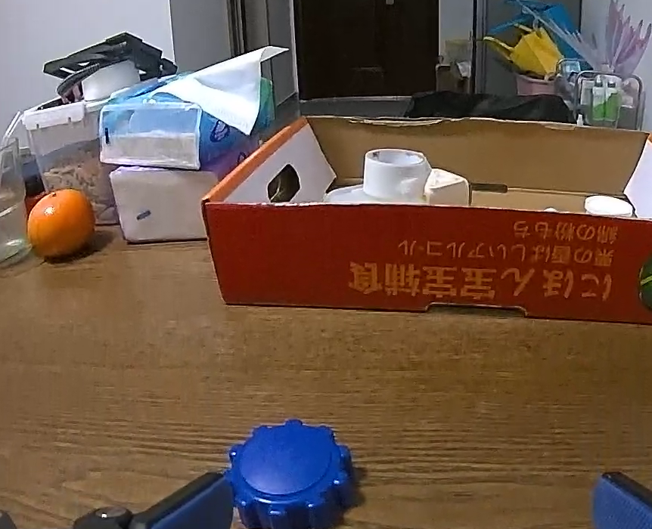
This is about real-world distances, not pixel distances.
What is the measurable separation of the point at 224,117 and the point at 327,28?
4.363m

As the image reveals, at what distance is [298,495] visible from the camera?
199 millimetres

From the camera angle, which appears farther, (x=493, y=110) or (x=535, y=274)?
(x=493, y=110)

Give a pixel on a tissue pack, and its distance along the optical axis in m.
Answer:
(189, 118), 0.412 m

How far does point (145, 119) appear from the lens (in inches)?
16.61

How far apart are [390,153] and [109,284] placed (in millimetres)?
229

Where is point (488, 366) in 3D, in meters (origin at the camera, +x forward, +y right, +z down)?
(0.281, 0.084, 0.052)

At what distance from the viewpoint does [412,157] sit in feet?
1.293

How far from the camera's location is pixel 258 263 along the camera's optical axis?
33.8 cm

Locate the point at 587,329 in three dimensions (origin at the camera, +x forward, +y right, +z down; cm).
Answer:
(29.9, 14.9, 3.5)

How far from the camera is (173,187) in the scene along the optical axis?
17.25 inches

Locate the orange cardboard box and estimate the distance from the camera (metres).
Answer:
(478, 269), 0.307 metres

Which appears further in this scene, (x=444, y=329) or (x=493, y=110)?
(x=493, y=110)

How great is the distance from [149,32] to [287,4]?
2.112 m

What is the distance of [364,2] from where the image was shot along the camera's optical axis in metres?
4.253

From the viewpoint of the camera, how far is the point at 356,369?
29.1 cm

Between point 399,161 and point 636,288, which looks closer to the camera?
point 636,288

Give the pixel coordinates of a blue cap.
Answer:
(290, 488)

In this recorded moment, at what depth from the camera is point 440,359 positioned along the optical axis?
0.954ft

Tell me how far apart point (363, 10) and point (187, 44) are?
2.097m
